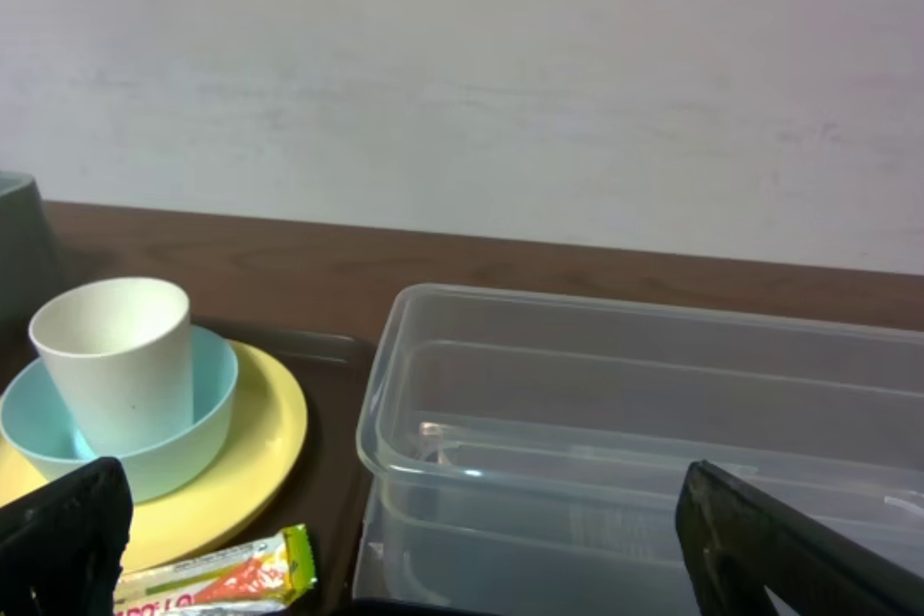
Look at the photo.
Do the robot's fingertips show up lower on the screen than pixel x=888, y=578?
No.
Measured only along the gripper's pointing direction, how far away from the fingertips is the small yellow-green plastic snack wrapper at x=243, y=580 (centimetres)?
That'd be 9.6 centimetres.
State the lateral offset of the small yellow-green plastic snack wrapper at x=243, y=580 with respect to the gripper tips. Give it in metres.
0.067 metres left, more or less.
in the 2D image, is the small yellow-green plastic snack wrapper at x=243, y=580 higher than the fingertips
No.
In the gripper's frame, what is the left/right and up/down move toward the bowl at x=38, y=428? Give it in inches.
Move 7.4 inches left and 4.2 inches down.
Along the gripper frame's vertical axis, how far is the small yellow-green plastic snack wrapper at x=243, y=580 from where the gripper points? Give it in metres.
Move the gripper 0.137 metres down.
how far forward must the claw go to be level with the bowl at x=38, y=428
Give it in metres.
0.161 metres in the pointing direction.
